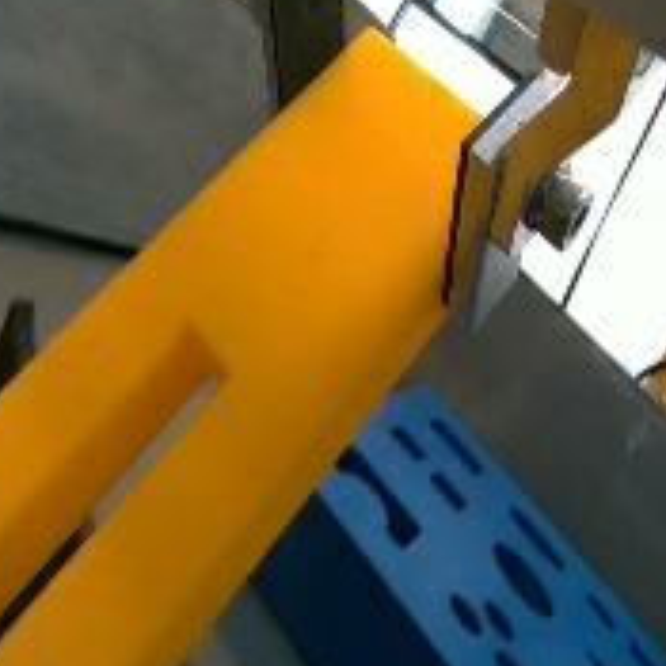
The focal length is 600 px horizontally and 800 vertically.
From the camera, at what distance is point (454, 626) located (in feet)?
0.85

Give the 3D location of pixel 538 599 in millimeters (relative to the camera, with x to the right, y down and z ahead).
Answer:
(122, 119, 350)

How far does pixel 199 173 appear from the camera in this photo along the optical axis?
49.4 centimetres

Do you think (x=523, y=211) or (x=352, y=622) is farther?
(x=352, y=622)

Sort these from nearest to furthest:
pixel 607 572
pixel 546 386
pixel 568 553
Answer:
pixel 568 553
pixel 607 572
pixel 546 386

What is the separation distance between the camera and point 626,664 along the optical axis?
34.5cm

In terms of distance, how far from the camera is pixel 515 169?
0.10 metres

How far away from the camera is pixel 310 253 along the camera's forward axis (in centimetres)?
12.3

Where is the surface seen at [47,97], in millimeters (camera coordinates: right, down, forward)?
(-180, -112, 377)

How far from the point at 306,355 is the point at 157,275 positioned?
0.04 meters

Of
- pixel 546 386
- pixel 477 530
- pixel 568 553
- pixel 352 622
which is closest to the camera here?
pixel 352 622

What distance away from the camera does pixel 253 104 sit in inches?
22.55

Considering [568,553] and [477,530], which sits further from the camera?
[568,553]

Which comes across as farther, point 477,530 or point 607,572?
point 607,572

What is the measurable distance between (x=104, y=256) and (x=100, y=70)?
0.328ft

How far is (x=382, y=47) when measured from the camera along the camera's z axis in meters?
0.14

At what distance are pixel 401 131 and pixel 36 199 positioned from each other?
0.988ft

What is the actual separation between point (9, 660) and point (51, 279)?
0.28 m

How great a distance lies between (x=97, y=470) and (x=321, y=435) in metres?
0.04

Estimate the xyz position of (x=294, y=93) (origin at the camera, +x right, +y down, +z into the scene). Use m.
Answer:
(-0.009, -0.045, 0.147)

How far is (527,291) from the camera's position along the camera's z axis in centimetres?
54.0

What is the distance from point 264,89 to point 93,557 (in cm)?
53.2

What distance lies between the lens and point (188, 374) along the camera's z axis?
0.412ft
